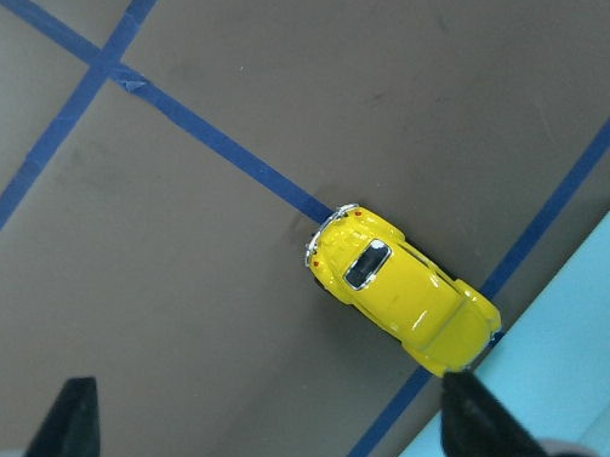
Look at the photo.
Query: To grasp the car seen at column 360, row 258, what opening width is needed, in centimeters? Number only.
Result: 3.8
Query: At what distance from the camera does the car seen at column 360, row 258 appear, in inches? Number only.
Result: 9.6
